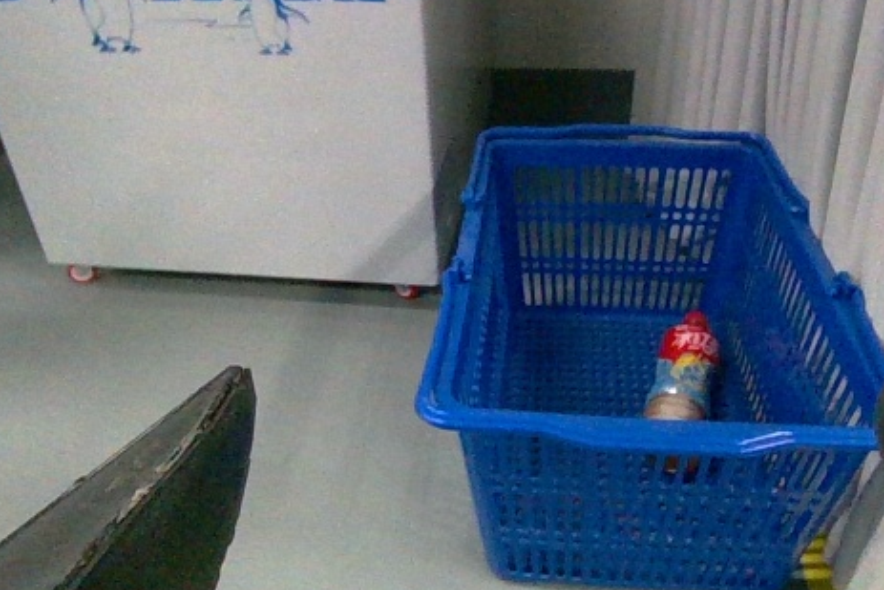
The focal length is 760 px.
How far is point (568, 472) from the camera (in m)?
0.568
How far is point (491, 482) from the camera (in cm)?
57.8
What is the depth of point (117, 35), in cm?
84.4
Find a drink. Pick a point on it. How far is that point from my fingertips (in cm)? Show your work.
Where the fingertips would meet: pixel (556, 397), depth ≈ 10.0 cm
Drink: pixel (684, 371), depth ≈ 76.5 cm
Forward = object depth - fingertip depth = 76.5 - 10.0 = 66.5 cm
Right of the fingertips ≈ 18.1 cm
Down from the fingertips ≈ 12.3 cm
Straight-line distance = sqrt(forward^2 + right^2 + down^2) = sqrt(66.5^2 + 18.1^2 + 12.3^2) = 70.0 cm
